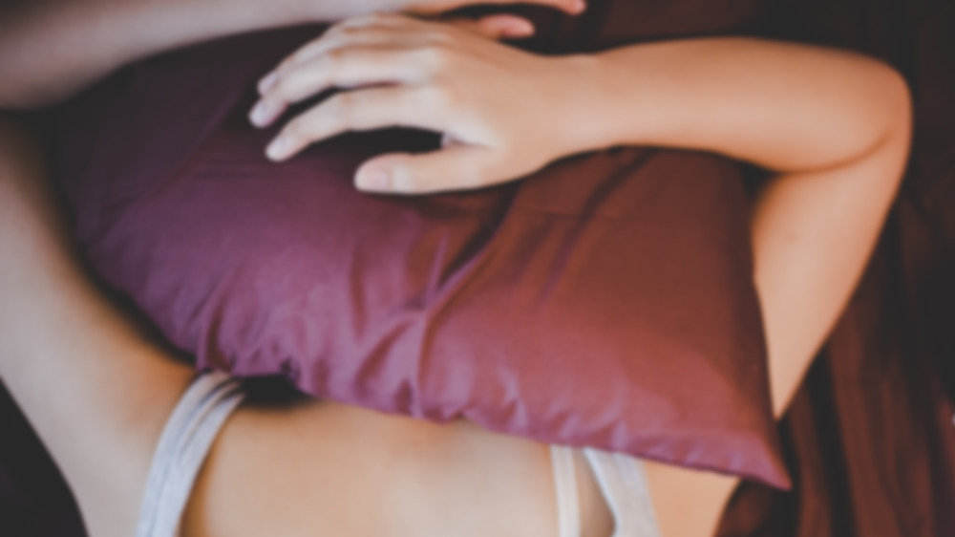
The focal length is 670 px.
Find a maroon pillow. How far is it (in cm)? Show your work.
Location: (430, 275)
Edges: (63, 166), (762, 367)
Size in the image = sqrt((762 - 63)^2 + (367 - 166)^2) = 727 px
Physical size: about 40.0 cm
Distance = focal length * physical size / size in the image = 670 * 40.0 / 727 = 36.9 cm
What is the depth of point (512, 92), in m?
0.40
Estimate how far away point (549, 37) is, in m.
0.44
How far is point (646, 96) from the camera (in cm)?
41.4
